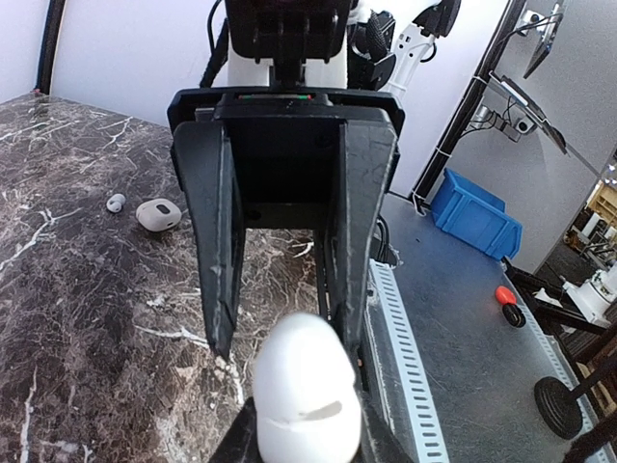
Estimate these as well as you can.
(1) Please compare the point at (x=532, y=126) and the point at (x=537, y=428) and say which is nearer to the camera. Answer in a sentence.
Solution: Between the point at (x=532, y=126) and the point at (x=537, y=428), the one more in the foreground is the point at (x=537, y=428).
(2) the depth at the point at (x=212, y=220)? Measure in metres. Answer in a sentence.
Solution: Measured from the camera, the point at (x=212, y=220) is 0.101 m away.
(3) How far would I have to move to get from the point at (x=273, y=351) to the point at (x=547, y=13) in a straight line? Measure in metres. Answer in a sentence.
Solution: The vector from the point at (x=273, y=351) to the point at (x=547, y=13) has a length of 0.942 m.
